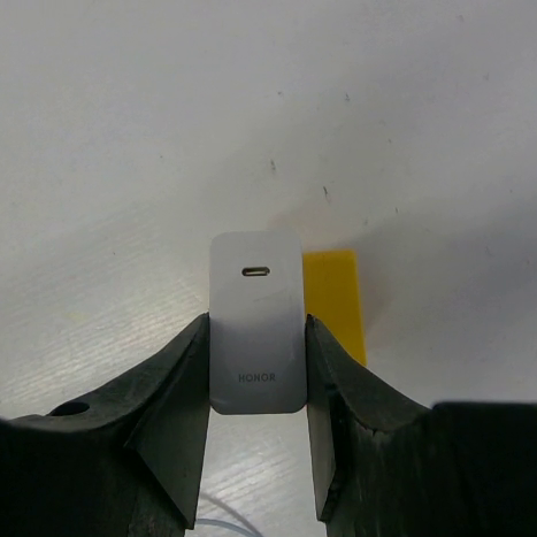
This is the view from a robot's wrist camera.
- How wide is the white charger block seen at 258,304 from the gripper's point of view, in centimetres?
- 2.7 centimetres
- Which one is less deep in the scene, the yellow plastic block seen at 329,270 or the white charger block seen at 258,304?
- the white charger block
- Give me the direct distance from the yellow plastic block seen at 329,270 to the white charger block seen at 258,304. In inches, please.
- 3.3 inches
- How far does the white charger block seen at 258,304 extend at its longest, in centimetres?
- 5.4 centimetres
